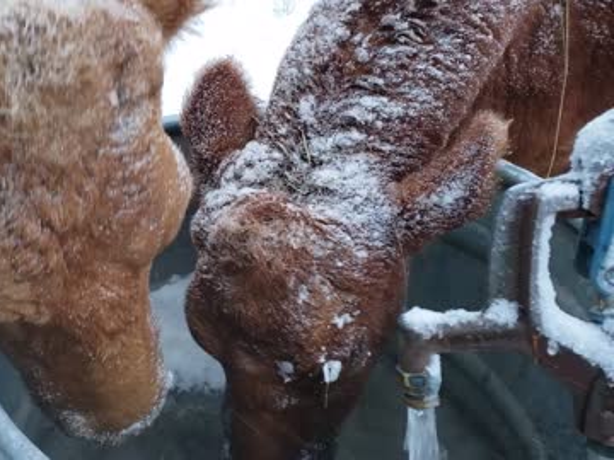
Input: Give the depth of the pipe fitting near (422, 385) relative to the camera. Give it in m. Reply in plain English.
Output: Maybe 1.55 metres.
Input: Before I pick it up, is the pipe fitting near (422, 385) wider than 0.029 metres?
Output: yes
